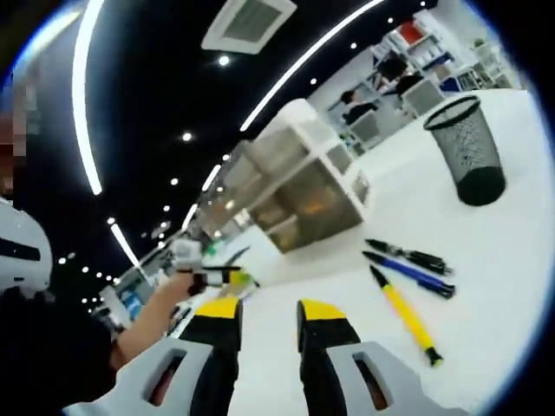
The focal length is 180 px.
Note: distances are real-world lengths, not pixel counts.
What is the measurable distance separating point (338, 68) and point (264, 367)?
19.580 feet

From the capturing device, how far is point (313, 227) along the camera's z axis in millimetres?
337

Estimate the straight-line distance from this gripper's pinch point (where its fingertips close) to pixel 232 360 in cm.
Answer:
7.8

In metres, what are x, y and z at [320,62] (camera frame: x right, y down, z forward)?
(1.207, -3.802, 3.310)

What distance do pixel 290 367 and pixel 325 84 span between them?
225.62 inches

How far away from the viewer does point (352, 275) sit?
0.20m

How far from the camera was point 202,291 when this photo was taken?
0.40 metres

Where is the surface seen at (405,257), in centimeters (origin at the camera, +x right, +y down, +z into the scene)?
(13.6, 4.4, 14.8)

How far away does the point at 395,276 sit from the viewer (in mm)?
144

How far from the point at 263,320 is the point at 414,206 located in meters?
0.28

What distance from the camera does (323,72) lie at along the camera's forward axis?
3767 millimetres

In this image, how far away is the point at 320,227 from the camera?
12.90 inches

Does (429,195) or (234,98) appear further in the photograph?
(234,98)

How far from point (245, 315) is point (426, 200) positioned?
1.132ft

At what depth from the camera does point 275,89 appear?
3.15 meters

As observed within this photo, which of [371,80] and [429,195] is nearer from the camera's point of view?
[429,195]

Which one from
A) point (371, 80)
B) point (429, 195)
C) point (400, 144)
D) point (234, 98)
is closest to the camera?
point (429, 195)

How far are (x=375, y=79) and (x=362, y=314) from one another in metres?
5.29

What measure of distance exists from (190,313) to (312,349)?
24.76 inches

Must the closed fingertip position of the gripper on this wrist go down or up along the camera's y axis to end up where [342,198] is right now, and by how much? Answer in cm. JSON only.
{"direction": "up", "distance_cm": 8.0}

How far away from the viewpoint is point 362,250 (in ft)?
0.75

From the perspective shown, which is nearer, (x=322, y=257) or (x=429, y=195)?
(x=429, y=195)

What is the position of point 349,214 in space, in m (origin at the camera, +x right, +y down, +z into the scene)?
(0.125, 0.000, 0.282)

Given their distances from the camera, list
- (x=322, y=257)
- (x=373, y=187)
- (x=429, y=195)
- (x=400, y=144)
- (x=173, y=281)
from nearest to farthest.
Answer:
(x=429, y=195), (x=322, y=257), (x=173, y=281), (x=373, y=187), (x=400, y=144)

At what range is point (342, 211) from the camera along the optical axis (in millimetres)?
286

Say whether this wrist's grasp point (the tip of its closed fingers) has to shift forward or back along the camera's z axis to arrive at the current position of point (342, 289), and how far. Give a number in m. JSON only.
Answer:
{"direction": "forward", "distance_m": 0.065}

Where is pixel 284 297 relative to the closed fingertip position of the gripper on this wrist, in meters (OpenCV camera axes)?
(0.008, 0.074, 0.138)
